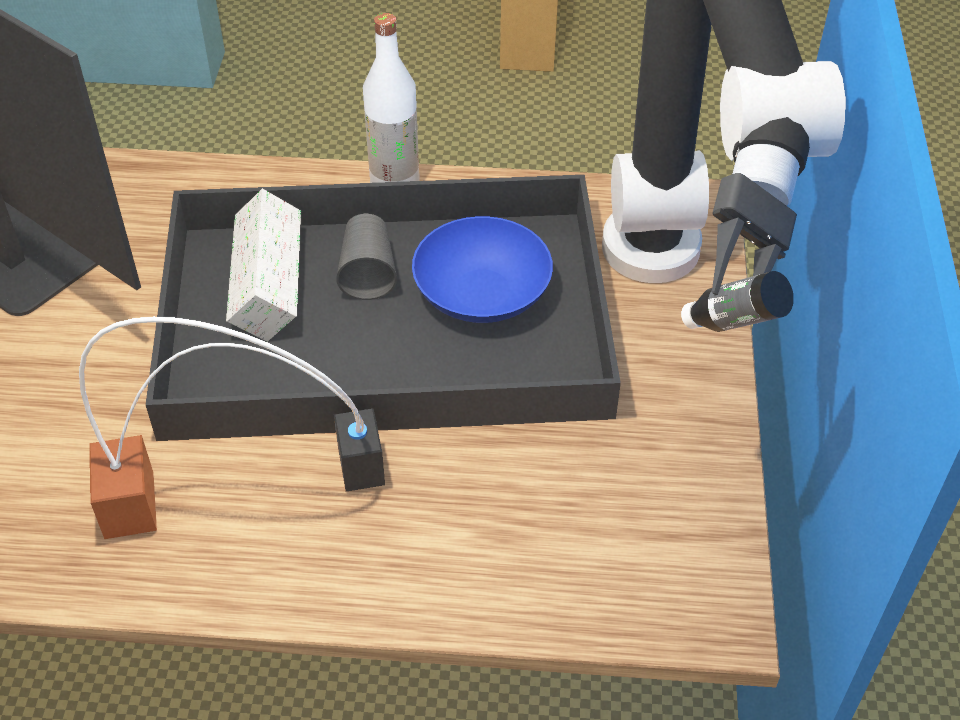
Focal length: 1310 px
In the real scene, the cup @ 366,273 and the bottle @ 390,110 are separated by 0.23 m, point to point.
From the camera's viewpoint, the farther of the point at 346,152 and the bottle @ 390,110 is the point at 346,152.
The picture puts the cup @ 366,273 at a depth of 1.89 m.
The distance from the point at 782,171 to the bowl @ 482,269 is 0.55 m.
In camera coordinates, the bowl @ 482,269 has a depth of 1.90 m.
